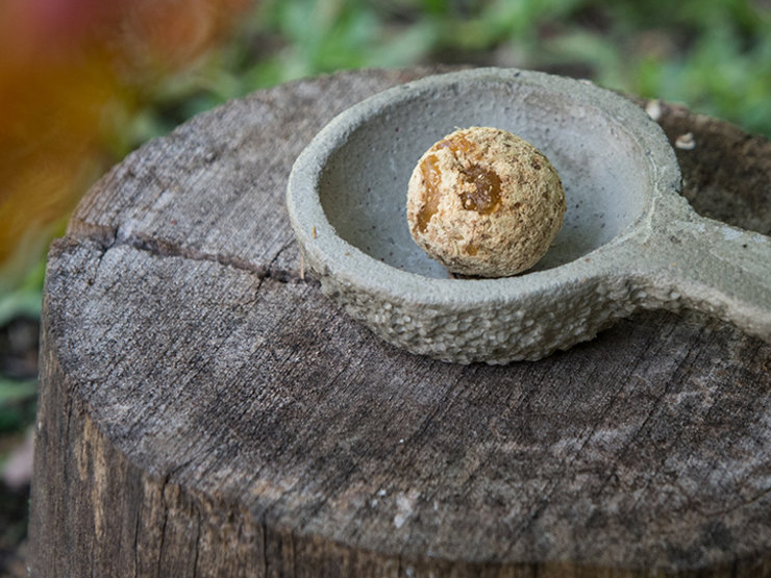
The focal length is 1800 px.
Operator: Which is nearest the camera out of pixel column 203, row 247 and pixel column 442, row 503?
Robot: pixel column 442, row 503
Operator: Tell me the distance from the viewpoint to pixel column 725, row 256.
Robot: 429 mm
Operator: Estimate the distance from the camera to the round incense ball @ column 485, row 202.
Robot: 442 mm
